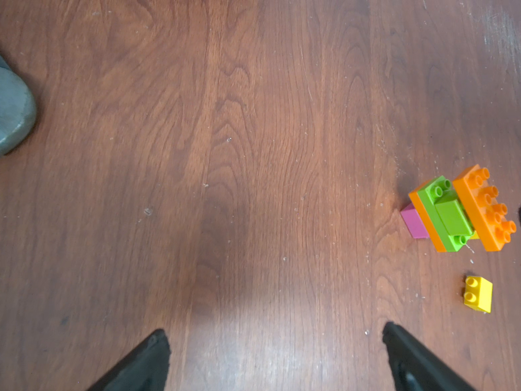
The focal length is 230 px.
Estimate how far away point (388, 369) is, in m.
0.21
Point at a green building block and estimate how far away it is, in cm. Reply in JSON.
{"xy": [448, 205], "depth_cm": 20.5}
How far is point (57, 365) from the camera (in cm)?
13.8
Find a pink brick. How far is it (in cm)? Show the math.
Position in the image: (410, 213)
Opposite edges: (406, 206), (421, 238)
Span in the image = √((421 − 406)² + (238 − 206)²) = 35 px
Real span ≈ 3.8 cm
Depth = focal length × real span / span in the image = 230 × 3.8 / 35 = 25.0 cm
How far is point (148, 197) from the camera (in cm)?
17.0
